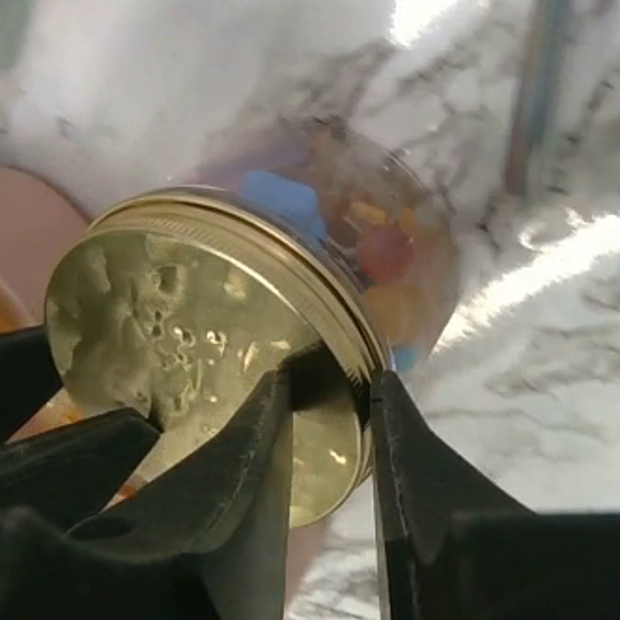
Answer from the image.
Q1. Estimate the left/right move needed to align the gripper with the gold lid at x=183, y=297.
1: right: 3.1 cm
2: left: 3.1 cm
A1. 2: left: 3.1 cm

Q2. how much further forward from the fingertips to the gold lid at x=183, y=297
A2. 1.4 cm.

